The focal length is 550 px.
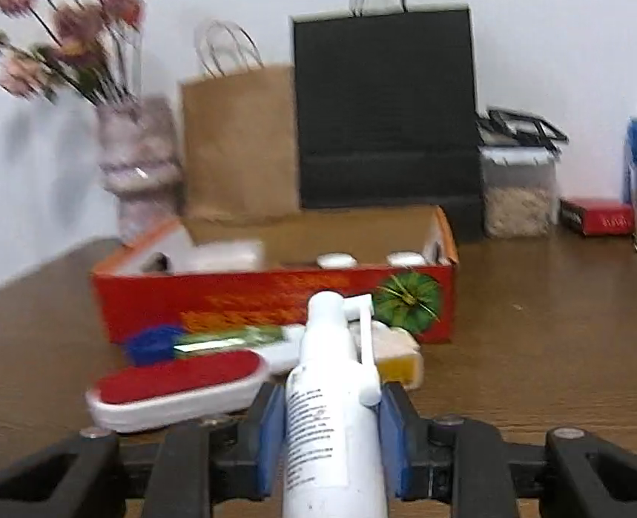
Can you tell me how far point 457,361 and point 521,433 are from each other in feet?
0.356

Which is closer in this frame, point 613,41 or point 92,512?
point 92,512

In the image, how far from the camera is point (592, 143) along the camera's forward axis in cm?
78.4

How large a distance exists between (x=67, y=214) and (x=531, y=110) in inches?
34.97

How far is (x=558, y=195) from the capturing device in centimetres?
82.4

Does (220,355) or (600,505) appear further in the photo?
(220,355)

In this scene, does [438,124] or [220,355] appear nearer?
[220,355]

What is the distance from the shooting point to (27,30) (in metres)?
0.931

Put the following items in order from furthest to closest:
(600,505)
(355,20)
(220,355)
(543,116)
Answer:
(543,116) > (355,20) > (220,355) > (600,505)

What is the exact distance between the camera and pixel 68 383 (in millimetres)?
440

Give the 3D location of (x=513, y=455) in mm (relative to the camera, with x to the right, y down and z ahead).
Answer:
(34, 34, 88)

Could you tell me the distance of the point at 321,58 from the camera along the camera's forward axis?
29.22 inches

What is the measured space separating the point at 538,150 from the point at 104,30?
0.654m

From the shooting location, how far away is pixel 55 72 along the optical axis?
2.616 feet

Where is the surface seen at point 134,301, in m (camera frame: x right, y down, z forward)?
(-0.170, 0.039, 0.492)

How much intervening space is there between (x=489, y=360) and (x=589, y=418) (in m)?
0.109

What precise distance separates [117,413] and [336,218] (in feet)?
1.300

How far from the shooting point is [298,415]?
13.3cm

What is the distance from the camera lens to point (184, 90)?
87.7cm

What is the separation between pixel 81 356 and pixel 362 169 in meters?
0.455

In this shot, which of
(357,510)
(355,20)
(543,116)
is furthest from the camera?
(543,116)

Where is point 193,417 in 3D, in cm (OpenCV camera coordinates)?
(-8.7, 11.0, 36.7)

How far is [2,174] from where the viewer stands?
1051 mm
